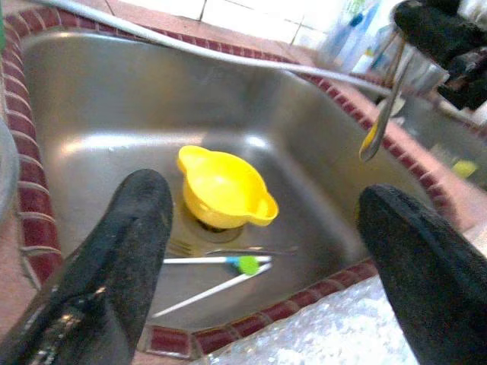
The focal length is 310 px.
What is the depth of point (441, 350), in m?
0.068
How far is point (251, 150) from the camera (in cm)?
55.9
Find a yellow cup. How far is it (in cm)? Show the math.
Location: (225, 193)
Endpoints: (184, 181), (275, 202)
Span in pixels = √((275 − 184)² + (202 − 181)²) = 93 px
True span ≈ 12.4 cm
Distance = focal length × true span ÷ span in pixels = 310 × 12.4 ÷ 93 = 41.3 cm
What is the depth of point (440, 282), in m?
0.066
